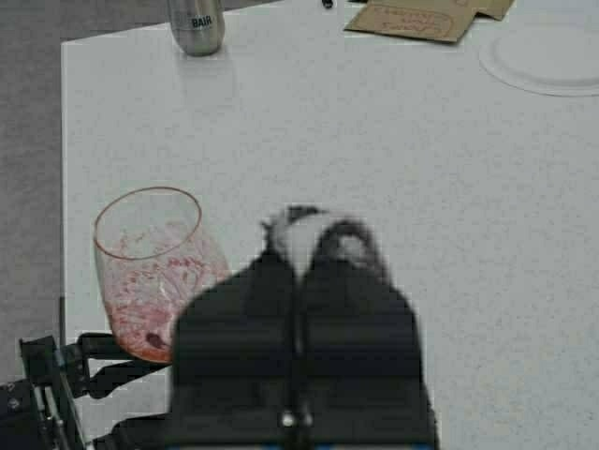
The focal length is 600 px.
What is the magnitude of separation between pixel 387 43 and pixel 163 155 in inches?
15.15

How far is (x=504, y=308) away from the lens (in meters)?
0.52

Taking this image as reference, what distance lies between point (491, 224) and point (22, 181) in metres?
1.89

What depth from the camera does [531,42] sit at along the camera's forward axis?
2.880 ft

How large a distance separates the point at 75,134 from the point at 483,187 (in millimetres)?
511

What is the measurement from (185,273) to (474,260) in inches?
12.78

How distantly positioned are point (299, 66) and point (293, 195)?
0.935ft

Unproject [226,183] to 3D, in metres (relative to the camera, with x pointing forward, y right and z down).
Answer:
(0.676, -0.110, -0.031)

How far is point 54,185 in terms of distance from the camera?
79.88 inches

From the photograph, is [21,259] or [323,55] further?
[21,259]

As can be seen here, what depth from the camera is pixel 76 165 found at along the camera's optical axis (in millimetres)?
721

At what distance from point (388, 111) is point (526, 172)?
0.638 feet

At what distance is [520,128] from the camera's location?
72.0 centimetres

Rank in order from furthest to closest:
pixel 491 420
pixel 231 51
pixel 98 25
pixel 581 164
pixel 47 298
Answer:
1. pixel 98 25
2. pixel 47 298
3. pixel 231 51
4. pixel 581 164
5. pixel 491 420

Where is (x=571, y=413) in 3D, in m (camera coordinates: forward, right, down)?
(0.446, 0.183, 0.151)

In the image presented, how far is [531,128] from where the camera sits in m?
0.72

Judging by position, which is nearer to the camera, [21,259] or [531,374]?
[531,374]

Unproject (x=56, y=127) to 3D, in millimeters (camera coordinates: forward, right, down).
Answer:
(2284, -1020, -319)

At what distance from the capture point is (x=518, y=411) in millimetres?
450

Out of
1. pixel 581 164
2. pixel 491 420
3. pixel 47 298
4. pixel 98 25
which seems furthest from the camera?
pixel 98 25

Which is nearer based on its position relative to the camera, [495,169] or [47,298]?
[495,169]

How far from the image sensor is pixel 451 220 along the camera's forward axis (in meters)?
0.61

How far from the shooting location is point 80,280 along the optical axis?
22.92 inches
